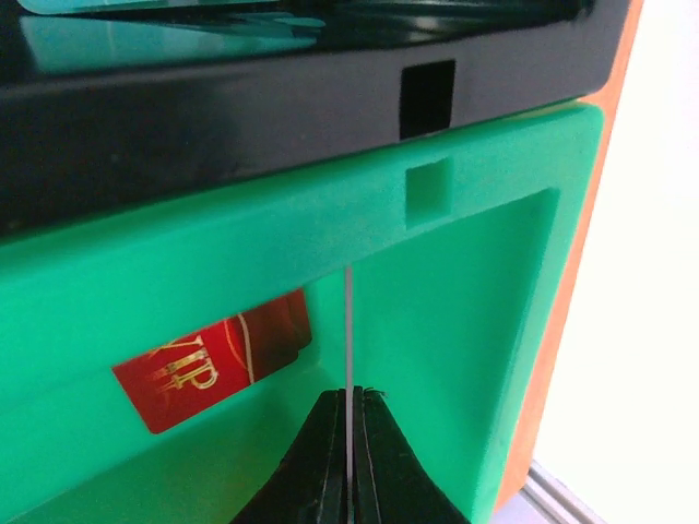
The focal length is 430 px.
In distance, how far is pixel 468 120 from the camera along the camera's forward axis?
0.048m

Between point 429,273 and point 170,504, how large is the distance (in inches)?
4.08

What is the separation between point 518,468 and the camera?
16.16 inches

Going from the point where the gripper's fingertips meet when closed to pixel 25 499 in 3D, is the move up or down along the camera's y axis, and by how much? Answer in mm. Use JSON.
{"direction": "down", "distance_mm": 34}

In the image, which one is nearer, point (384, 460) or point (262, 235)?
point (262, 235)

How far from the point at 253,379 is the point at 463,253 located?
3.85 inches

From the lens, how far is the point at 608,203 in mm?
270

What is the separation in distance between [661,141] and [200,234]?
0.911 ft

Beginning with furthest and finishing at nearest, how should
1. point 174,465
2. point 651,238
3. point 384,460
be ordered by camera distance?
point 651,238 → point 174,465 → point 384,460

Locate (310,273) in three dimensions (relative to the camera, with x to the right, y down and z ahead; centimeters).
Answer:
(-0.4, 0.1, 4.3)

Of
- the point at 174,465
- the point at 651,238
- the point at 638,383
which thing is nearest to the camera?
the point at 174,465

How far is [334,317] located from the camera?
143 mm

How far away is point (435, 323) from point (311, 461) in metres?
0.041

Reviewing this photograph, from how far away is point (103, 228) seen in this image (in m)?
0.031

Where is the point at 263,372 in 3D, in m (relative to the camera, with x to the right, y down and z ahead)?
(-0.029, 0.040, 0.149)

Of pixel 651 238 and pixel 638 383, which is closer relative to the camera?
pixel 651 238

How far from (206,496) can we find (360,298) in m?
0.077

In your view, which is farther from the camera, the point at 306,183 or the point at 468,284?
the point at 468,284

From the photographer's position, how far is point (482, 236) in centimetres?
7.3

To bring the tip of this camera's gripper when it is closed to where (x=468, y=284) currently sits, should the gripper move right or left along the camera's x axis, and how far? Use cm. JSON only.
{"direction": "right", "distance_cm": 2.2}

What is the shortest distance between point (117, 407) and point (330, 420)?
8.3 cm

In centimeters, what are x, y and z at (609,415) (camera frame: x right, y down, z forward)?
(21.4, 12.7, 34.5)

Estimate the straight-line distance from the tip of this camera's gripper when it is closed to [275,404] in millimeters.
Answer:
64

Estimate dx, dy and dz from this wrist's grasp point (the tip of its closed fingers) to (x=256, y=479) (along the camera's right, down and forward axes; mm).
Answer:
(-28, 34, 36)

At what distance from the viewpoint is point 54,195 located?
0.029 m

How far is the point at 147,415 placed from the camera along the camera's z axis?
130mm

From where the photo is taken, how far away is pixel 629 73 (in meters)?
0.227
